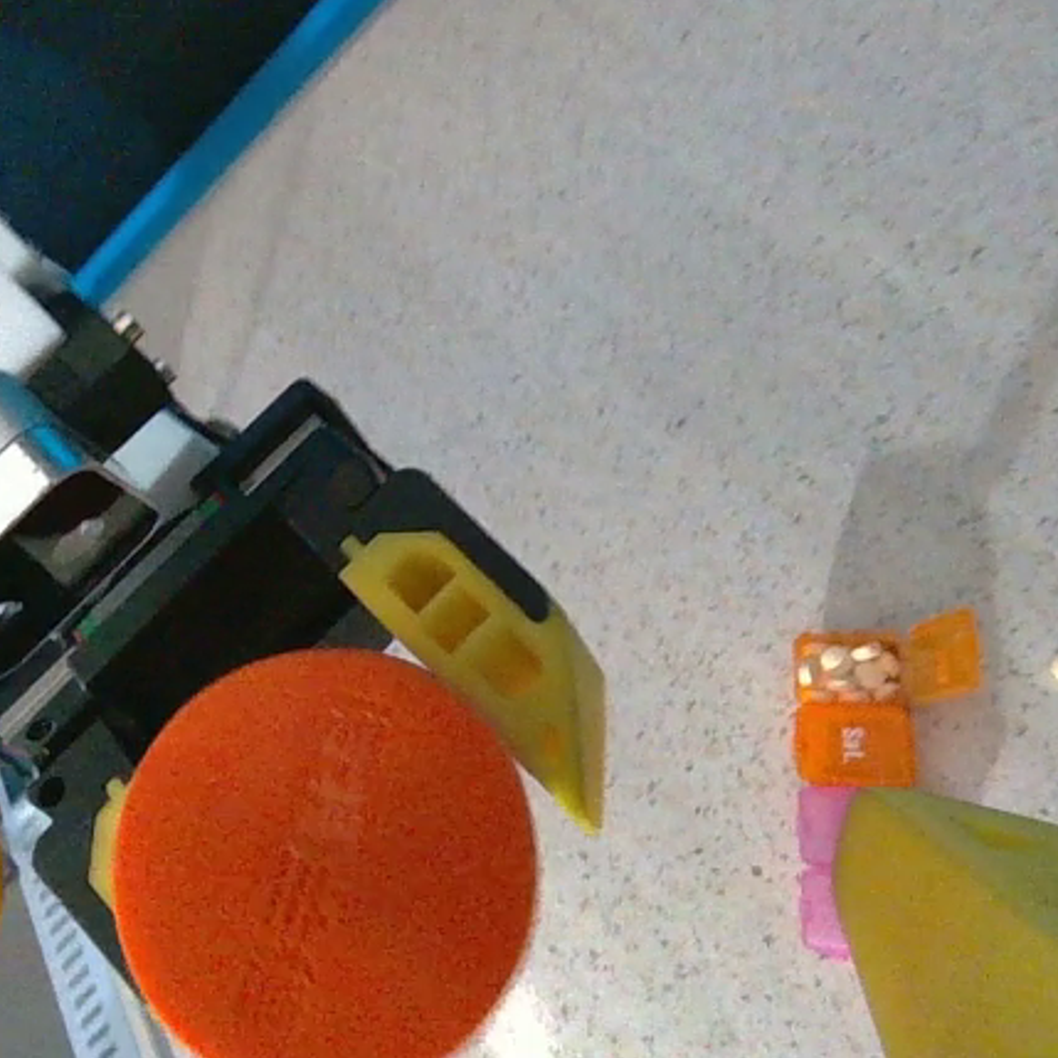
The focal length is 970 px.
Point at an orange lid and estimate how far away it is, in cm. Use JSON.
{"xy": [324, 859], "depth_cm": 10.8}
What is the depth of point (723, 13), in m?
0.52
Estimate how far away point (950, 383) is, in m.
0.40
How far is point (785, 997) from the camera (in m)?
0.35
